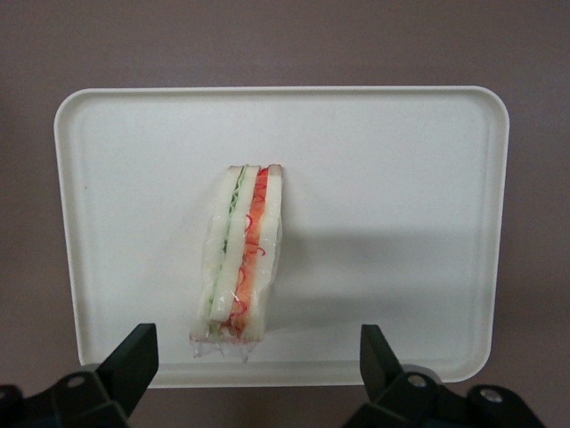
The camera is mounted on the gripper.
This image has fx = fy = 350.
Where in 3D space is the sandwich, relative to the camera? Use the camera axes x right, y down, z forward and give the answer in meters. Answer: (-0.032, 0.028, 0.237)
